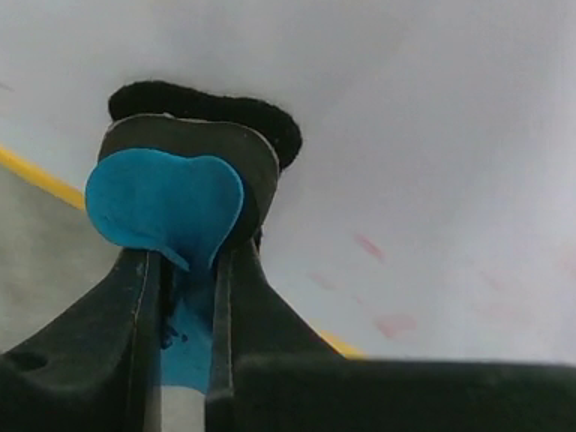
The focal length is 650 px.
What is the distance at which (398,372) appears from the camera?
3.7cm

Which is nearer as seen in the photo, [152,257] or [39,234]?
[152,257]

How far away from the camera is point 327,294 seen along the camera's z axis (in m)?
0.21

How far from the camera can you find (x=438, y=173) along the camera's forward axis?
20.7 centimetres

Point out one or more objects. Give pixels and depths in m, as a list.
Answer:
- small blue-and-black eraser [167, 198]: 0.117 m

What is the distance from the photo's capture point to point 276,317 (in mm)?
96

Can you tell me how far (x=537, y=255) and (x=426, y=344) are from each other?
0.05 metres

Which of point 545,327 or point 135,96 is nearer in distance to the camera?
point 135,96

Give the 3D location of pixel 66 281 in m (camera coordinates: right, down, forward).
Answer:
(-0.062, 0.018, 0.178)

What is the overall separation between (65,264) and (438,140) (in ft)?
0.38

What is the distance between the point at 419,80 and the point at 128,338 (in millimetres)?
133

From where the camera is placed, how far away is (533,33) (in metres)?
0.20

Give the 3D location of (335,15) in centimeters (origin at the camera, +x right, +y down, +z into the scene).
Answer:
(1.3, -5.4, 17.5)

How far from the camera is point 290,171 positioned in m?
0.19

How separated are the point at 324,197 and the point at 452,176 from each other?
4.3cm

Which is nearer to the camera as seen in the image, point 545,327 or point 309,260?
point 309,260

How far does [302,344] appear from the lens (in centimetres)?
8.6

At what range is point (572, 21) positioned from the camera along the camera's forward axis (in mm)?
202
